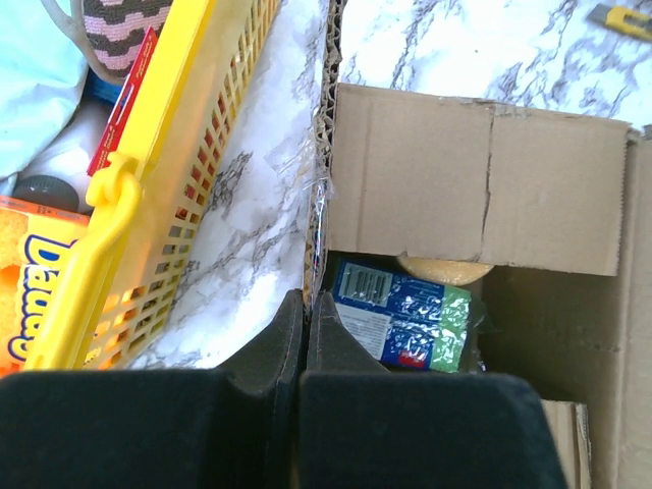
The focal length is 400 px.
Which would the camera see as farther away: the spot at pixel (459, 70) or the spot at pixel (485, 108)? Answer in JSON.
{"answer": "spot at pixel (459, 70)"}
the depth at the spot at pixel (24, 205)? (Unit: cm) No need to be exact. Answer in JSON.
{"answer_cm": 23}
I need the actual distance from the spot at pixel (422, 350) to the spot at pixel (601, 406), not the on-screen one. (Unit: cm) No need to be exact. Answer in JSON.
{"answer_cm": 12}
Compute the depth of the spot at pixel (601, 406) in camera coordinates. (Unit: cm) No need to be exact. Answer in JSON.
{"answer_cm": 24}
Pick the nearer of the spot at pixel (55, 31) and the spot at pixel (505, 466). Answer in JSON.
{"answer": "spot at pixel (505, 466)"}
